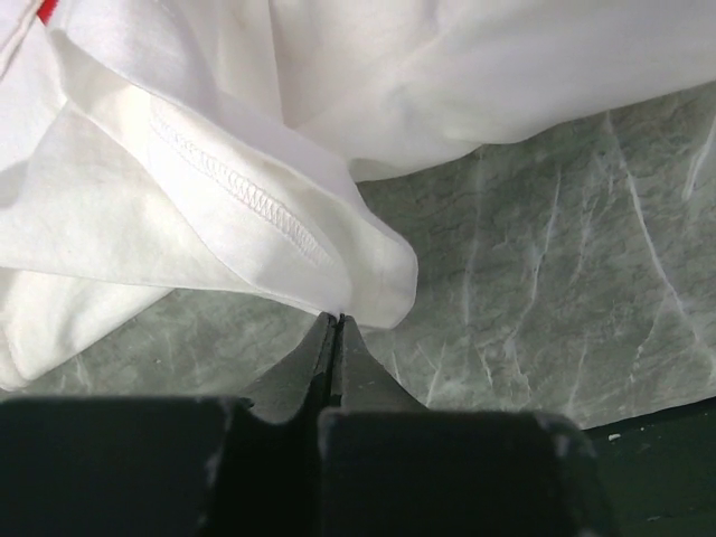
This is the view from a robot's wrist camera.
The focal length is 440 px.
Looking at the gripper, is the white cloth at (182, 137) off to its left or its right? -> left
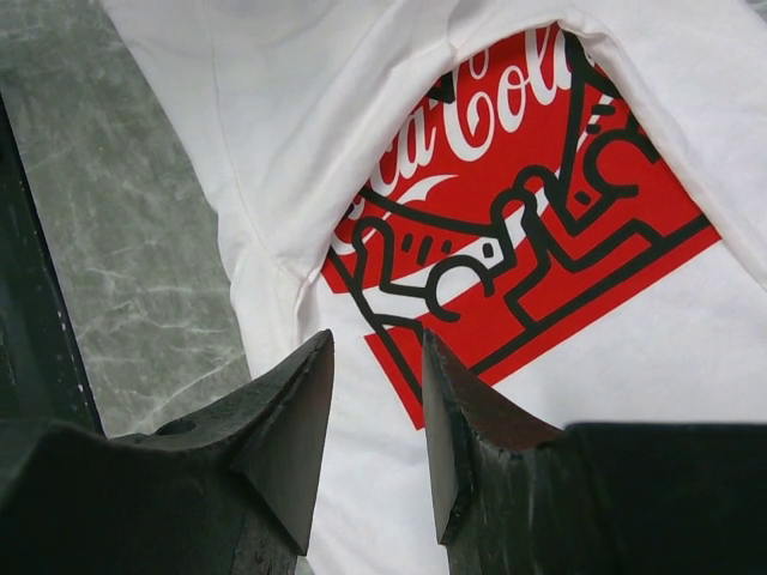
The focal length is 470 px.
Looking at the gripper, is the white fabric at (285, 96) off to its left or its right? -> left
